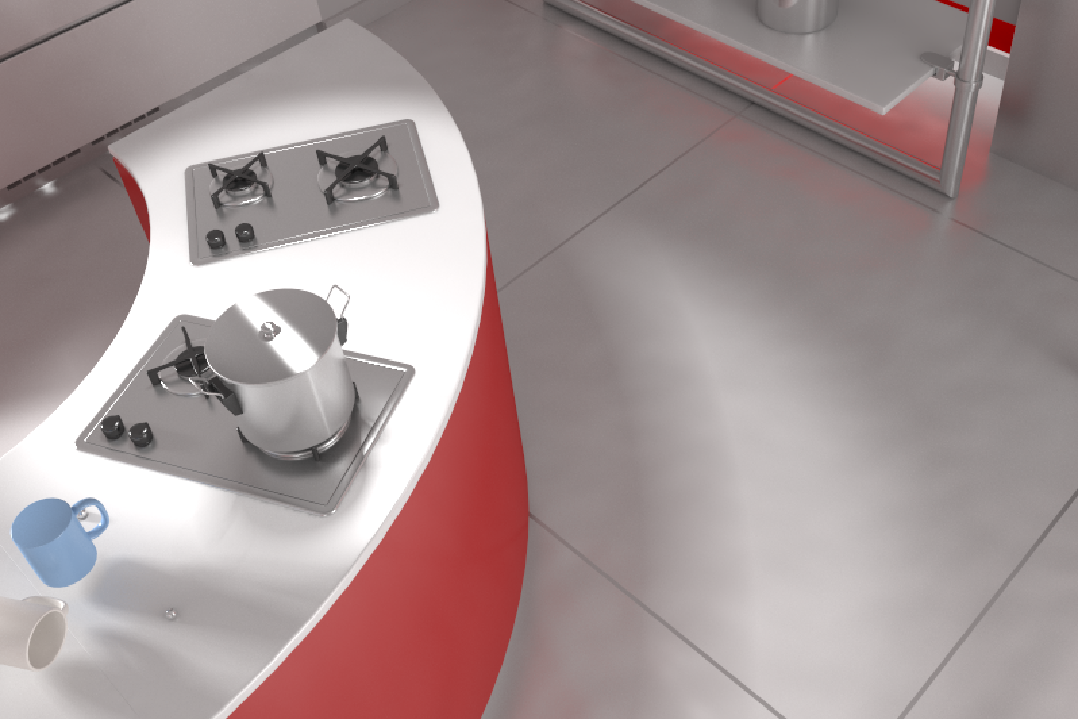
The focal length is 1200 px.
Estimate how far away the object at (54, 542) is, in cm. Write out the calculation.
Edges: (11, 526), (107, 526)
True size ≈ 13.2 cm
Size in the image = 107 − 11 = 96 px
Depth = focal length × true size ÷ size in the image = 1200 × 13.2 ÷ 96 = 165.0 cm
